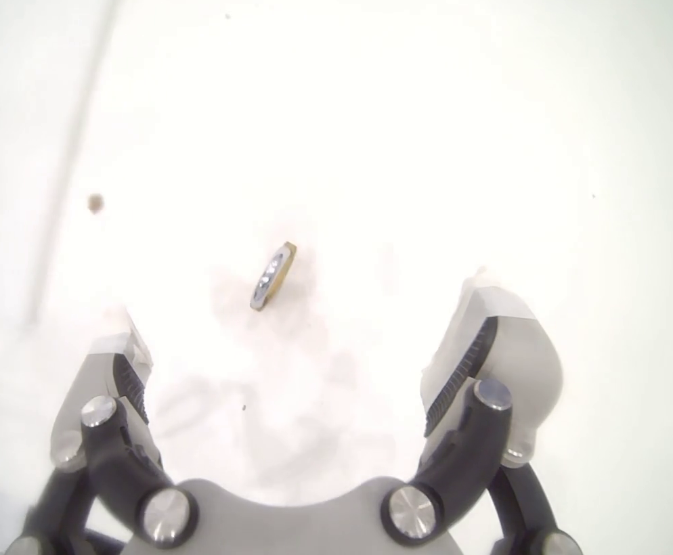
How far back from the lens is the padlock at <273, 275>, in millimeters? Format: JSON
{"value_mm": 223}

Along the viewing direction, how far away is the spot at pixel <19, 323>, in millimeters? Format: JSON
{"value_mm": 208}

what is distance between the spot at pixel <449, 200> and the padlock at <273, 275>
Give it in millimeters. Format: JSON
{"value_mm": 132}

what is distance between the spot at pixel <243, 468> and the spot at pixel <19, 323>
Give it in millimeters. Format: JSON
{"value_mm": 198}

How far does the camera sit from the spot at pixel <398, 514>, in millimeters? Format: JSON
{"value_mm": 57}

i need the depth for the spot at pixel <441, 55>
Give it in millimeters. Format: JSON
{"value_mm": 232}

Depth reading at the spot at pixel <449, 200>, in millimeters? Format: JSON
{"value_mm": 237}

